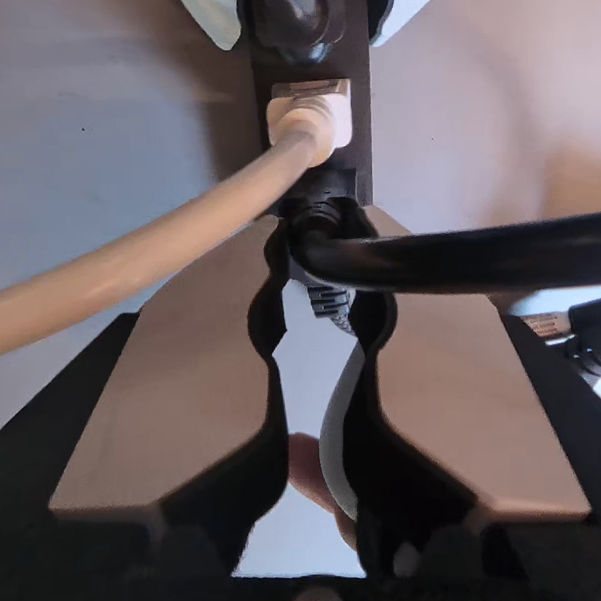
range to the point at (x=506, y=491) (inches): 2.6
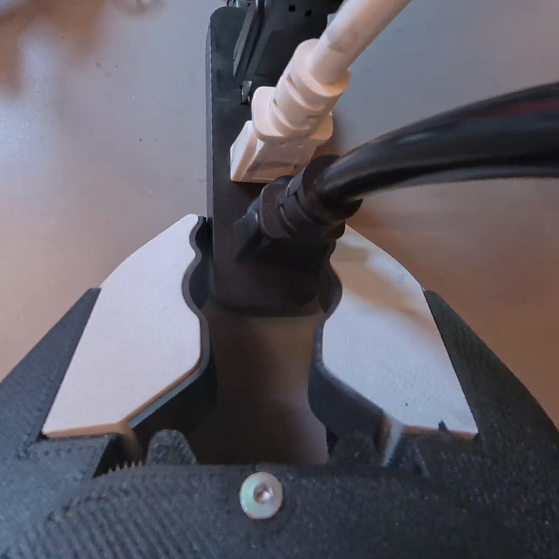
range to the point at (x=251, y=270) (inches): 4.8
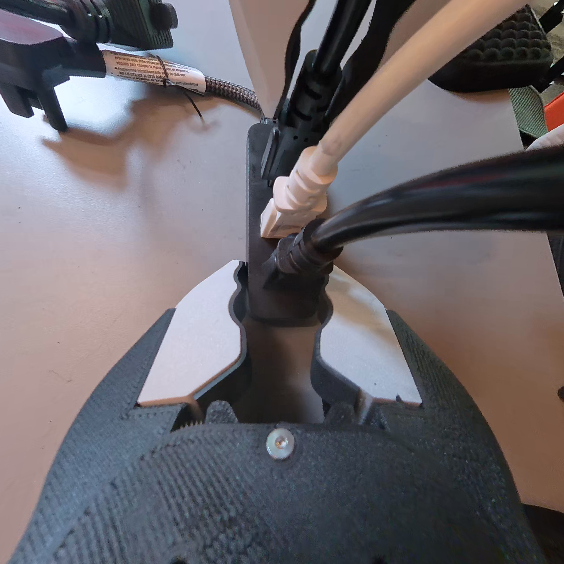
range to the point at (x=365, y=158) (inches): 7.3
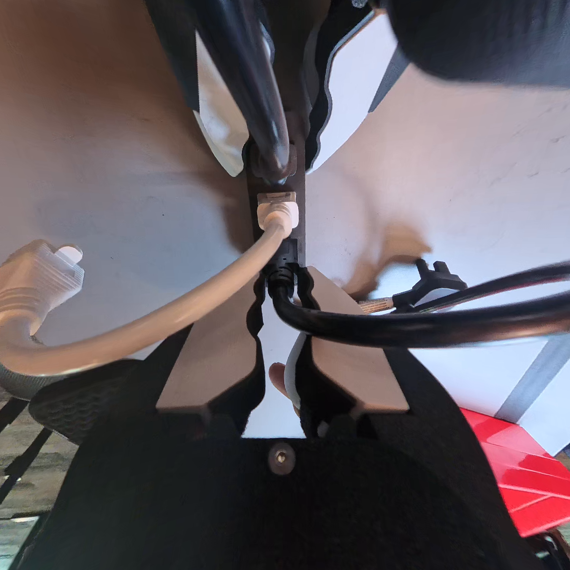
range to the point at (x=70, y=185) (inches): 6.7
